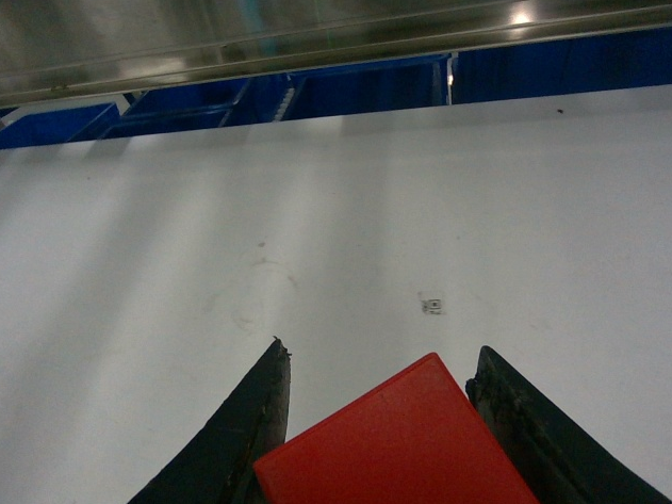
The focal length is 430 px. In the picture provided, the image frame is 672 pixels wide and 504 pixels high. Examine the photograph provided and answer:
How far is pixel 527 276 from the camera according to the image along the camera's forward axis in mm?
309

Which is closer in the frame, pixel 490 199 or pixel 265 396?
pixel 265 396

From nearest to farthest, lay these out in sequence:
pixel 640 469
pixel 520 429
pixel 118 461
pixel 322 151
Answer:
pixel 520 429, pixel 640 469, pixel 118 461, pixel 322 151

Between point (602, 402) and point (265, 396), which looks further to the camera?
point (602, 402)

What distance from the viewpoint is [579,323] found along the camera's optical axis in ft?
0.919

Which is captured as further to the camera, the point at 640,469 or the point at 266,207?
the point at 266,207

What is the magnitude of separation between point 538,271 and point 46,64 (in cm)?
49.2

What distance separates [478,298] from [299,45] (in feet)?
0.863

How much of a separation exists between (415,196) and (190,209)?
0.223m

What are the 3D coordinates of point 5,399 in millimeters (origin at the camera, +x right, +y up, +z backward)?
(-263, -117, -343)

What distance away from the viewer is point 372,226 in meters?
0.369

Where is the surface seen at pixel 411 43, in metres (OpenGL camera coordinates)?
(0.064, 0.175, -0.361)

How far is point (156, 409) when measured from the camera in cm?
31.0

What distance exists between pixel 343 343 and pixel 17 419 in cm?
25.7

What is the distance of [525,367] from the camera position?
0.271m

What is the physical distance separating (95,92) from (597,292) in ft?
1.632

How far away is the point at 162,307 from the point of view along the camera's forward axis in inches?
14.39

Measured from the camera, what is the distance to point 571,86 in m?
0.657

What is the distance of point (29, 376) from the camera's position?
13.83 inches

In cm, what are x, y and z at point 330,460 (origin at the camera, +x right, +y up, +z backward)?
(-0.1, -3.1, -6.3)

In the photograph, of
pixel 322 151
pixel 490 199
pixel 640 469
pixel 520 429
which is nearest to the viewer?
pixel 520 429

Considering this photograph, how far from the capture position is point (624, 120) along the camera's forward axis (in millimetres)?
381

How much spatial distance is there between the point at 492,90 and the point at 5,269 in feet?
2.322
